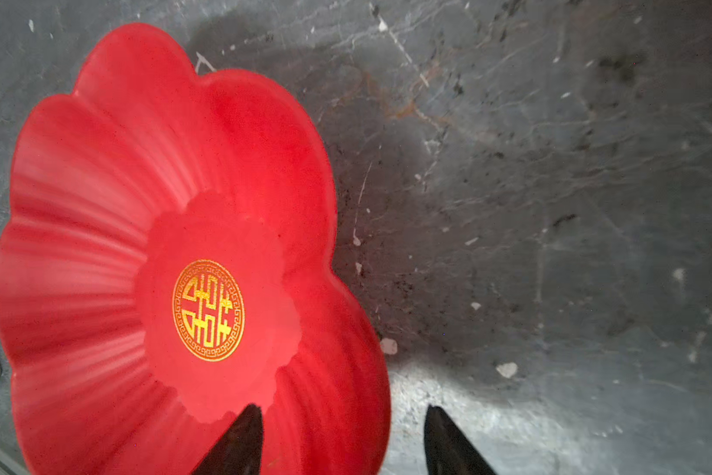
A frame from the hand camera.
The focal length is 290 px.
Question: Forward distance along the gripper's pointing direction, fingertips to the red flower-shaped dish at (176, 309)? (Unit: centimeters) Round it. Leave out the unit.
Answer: 10

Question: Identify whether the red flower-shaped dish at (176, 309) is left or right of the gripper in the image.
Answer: left

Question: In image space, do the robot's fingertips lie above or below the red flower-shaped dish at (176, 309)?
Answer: below

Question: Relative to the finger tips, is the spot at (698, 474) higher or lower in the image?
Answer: lower

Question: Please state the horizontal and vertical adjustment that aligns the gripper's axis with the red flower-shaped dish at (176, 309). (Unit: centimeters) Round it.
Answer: 11 left, 3 down

